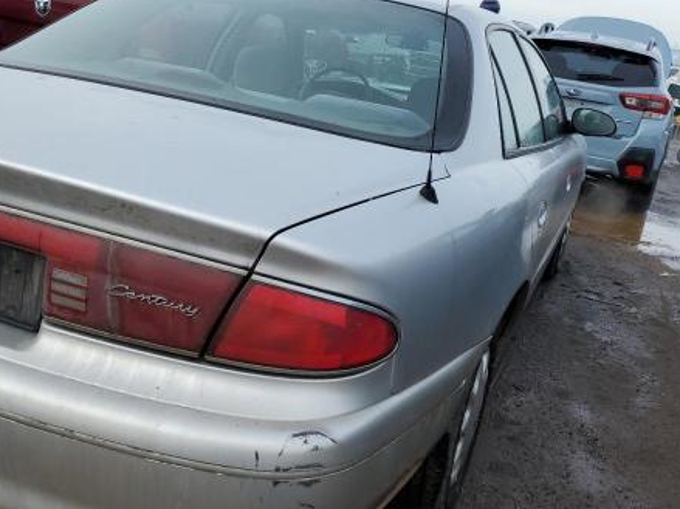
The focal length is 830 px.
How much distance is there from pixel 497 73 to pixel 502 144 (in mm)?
331

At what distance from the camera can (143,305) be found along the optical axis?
1.54 metres

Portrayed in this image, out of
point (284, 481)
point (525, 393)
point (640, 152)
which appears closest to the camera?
point (284, 481)

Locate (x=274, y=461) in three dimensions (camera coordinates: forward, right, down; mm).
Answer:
(1480, -117, 374)

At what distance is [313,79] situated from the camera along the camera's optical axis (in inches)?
99.1

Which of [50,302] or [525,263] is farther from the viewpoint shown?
[525,263]

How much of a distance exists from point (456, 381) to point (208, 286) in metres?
0.77

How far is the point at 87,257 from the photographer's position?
61.1 inches

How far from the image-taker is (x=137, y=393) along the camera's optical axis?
59.6 inches

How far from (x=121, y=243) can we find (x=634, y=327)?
399 cm

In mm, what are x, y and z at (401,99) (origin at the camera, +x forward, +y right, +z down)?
(2487, 184, -461)

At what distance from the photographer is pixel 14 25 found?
659 centimetres

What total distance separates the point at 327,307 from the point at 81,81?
3.86ft

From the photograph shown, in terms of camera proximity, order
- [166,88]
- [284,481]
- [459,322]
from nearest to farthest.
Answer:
[284,481] → [459,322] → [166,88]

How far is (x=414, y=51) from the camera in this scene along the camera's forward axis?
2.66 meters

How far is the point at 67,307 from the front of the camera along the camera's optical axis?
1.58m

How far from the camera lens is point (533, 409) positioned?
3517mm

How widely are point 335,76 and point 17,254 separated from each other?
126cm

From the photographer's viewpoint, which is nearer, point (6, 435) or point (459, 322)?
point (6, 435)

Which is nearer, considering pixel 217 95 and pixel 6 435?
pixel 6 435

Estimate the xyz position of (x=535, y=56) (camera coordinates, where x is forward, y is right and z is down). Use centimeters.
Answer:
(386, 90, -91)

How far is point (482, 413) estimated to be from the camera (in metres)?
2.73

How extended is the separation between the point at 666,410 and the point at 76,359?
9.80 feet
